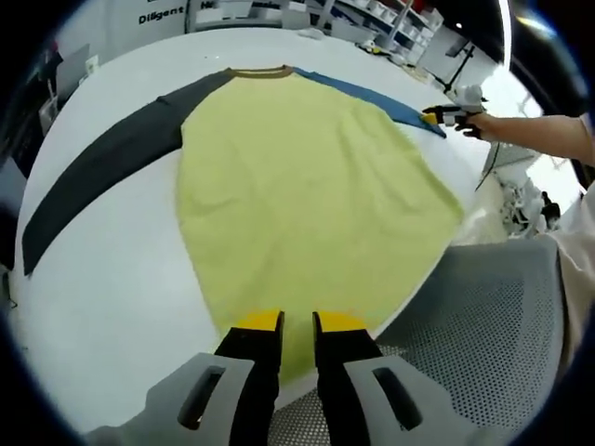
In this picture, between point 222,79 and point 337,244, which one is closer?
point 337,244

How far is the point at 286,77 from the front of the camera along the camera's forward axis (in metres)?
0.294

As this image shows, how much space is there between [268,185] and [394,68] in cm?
122.2

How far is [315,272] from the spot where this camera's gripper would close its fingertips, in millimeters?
33

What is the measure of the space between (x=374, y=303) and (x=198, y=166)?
0.205 meters

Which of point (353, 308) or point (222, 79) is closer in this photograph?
point (353, 308)

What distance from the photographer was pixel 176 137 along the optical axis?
0.576 feet

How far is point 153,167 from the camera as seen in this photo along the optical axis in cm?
15.4

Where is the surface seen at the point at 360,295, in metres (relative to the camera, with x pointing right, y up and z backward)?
(0.050, -0.061, -0.154)

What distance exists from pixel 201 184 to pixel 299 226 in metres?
0.097

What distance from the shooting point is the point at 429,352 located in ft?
0.354

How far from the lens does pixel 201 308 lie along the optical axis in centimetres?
11.8

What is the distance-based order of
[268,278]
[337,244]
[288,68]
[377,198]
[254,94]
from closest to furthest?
1. [268,278]
2. [337,244]
3. [377,198]
4. [254,94]
5. [288,68]

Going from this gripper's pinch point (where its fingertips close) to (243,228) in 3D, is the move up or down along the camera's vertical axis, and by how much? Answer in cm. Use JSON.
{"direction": "up", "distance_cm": 4.6}

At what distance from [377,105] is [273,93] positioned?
0.229 meters

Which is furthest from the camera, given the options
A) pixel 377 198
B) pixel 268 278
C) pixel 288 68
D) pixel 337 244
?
pixel 288 68

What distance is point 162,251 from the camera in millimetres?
126

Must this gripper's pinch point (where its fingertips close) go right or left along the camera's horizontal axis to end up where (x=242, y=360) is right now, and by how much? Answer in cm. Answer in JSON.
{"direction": "left", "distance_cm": 2.0}

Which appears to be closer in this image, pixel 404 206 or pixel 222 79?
pixel 404 206

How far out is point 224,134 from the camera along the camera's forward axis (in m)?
0.193

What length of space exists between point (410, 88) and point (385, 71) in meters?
0.142

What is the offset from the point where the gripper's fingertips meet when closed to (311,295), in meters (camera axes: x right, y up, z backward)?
(0.011, -0.006, -0.019)

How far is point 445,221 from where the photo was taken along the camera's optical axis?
23.1 cm

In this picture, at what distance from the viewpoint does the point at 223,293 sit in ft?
0.419

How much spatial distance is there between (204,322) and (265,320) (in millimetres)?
57

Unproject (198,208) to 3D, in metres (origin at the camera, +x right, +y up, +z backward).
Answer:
(-0.086, 0.012, -0.150)

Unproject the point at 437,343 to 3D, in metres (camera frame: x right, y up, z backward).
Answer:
(0.114, -0.101, -0.112)
